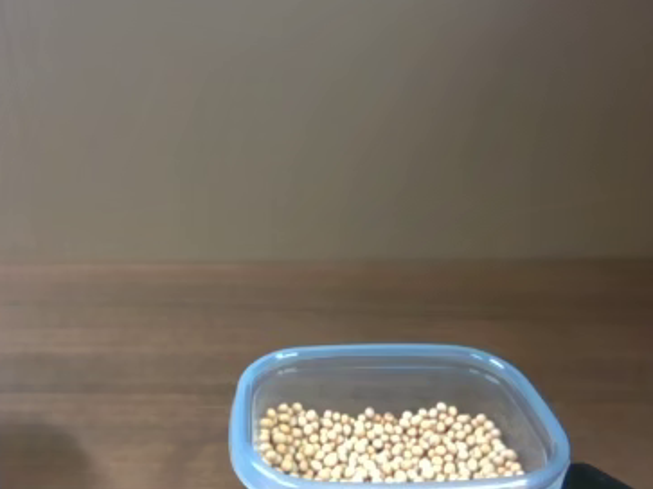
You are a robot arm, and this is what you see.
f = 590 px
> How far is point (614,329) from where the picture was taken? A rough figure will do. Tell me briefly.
Roughly 53 cm from the viewpoint.
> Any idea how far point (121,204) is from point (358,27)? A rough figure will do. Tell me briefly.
Straight line: 29 cm.
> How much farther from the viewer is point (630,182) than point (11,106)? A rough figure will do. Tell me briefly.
Point (630,182) is 11 cm farther back.
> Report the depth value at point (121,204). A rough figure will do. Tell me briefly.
Close to 59 cm.
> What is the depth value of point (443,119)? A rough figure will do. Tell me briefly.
About 60 cm.
